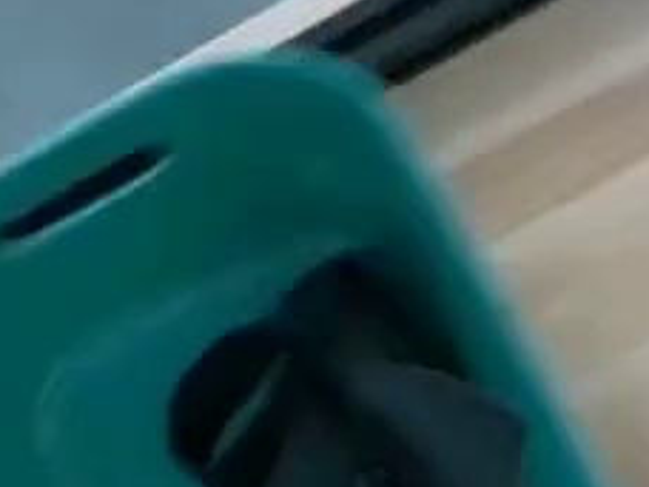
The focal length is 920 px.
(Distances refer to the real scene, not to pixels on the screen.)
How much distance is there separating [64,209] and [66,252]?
13 mm

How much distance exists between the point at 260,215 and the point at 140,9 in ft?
3.595

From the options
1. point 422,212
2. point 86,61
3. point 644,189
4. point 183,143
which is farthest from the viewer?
point 86,61

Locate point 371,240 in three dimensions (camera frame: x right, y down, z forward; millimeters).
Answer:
(13, 0, 247)

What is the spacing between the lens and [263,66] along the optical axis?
7.50 inches

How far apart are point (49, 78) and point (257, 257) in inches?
43.54

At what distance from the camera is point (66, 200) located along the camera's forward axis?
223 millimetres

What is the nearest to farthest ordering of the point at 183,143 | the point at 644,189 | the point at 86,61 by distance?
the point at 183,143, the point at 644,189, the point at 86,61

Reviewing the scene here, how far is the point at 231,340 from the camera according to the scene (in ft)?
0.828

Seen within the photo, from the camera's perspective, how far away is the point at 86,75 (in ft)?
4.171

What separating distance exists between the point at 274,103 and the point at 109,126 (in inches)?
1.38

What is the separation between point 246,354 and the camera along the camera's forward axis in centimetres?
24.8

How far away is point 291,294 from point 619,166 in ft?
0.311

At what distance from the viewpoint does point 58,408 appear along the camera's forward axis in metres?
0.263

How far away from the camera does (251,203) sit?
0.242 metres

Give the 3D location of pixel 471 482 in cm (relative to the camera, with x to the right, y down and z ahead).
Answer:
(1.6, 2.7, 10.0)

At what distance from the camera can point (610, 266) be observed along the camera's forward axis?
0.804 feet

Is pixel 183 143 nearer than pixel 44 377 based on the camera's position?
Yes

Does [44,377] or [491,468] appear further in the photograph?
[44,377]

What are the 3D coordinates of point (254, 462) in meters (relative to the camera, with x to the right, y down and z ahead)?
(-0.018, 0.058, 0.240)

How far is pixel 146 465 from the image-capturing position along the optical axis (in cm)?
25.6

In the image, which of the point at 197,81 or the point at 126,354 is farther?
the point at 126,354
